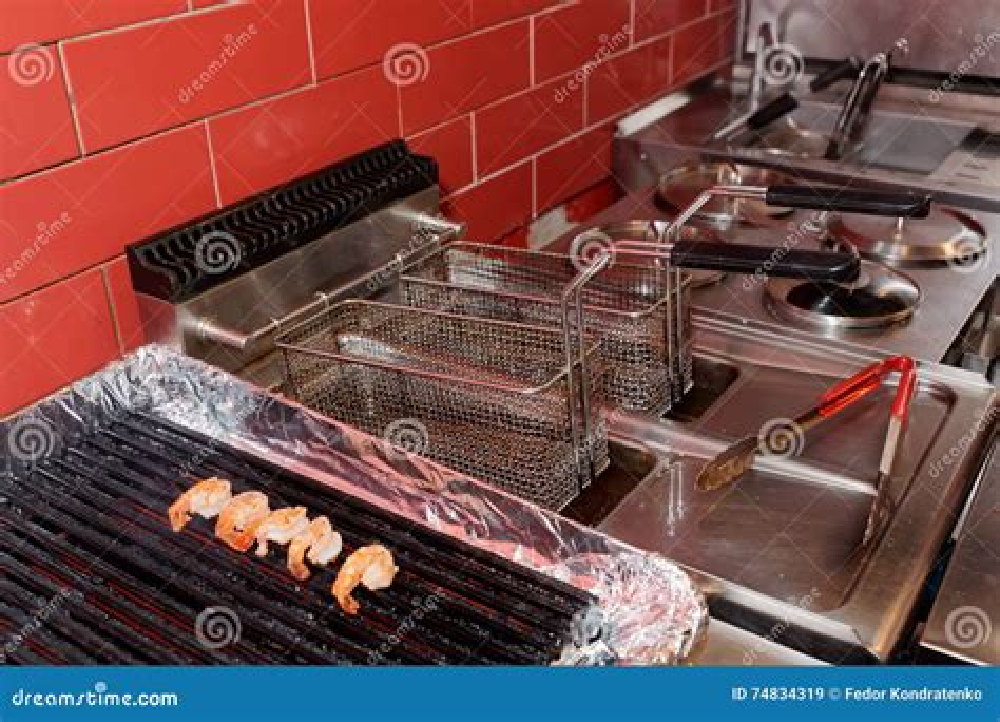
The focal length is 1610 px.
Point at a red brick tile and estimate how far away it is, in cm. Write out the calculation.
Position in the image: (302, 131)
Edge pixels: (216, 165), (395, 93)
Size in pixels = sqrt((395 - 216)**2 + (165 - 93)**2) = 193 px
True size ~ 17.2 cm
Distance = focal length * true size / size in pixels = 1610 * 17.2 / 193 = 143.5 cm
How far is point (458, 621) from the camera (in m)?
1.108
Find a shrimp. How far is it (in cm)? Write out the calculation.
Position in the image: (315, 547)
Edge pixels: (292, 575), (332, 528)
Size in pixels = sqrt((332 - 292)**2 + (575 - 528)**2) = 62 px
True size ~ 4.4 cm
Distance = focal length * true size / size in pixels = 1610 * 4.4 / 62 = 114.3 cm
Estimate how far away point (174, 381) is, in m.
1.313
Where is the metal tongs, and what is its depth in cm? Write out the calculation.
Position in the image: (815, 416)
Edge pixels: (697, 484), (912, 395)
Size in pixels = sqrt((912 - 697)**2 + (484 - 395)**2) = 233 px
True size ~ 19.0 cm
Distance = focal length * true size / size in pixels = 1610 * 19.0 / 233 = 131.3 cm
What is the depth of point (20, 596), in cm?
112.4
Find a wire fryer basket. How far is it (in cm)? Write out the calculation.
Position in the image: (458, 393)
Edge pixels: (285, 334), (606, 444)
Size in pixels = sqrt((606 - 285)**2 + (444 - 334)**2) = 339 px
True size ~ 27.3 cm
Distance = focal length * true size / size in pixels = 1610 * 27.3 / 339 = 129.7 cm
